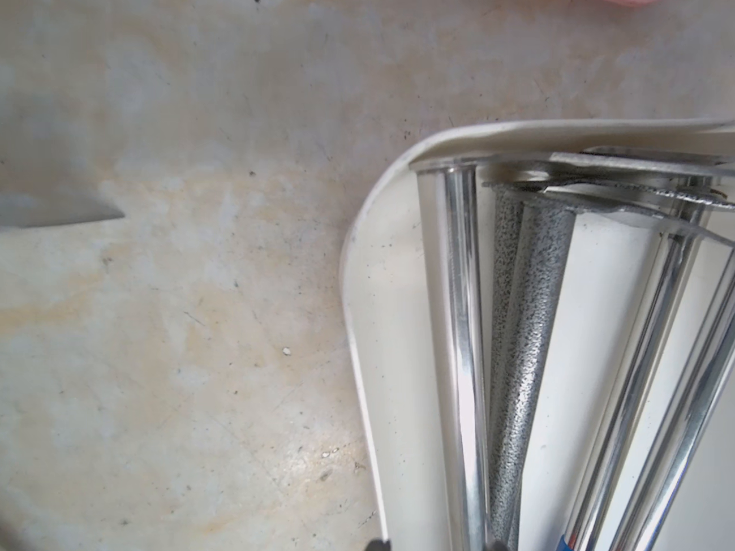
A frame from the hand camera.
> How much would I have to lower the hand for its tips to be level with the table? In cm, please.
The tips are 13.0cm up.
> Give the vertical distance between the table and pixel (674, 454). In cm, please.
It's 6.5cm up.
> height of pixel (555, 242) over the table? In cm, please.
Its height is 6.3cm.
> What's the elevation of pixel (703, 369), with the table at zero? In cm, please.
It's 6.4cm up.
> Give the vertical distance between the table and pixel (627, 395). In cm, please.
It's 2.6cm up.
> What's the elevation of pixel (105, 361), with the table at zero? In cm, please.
It's 0.0cm up.
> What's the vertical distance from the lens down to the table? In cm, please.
It's 20.2cm up.
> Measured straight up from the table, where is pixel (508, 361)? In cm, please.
Its height is 5.0cm.
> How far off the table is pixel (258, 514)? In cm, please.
It's 0.0cm up.
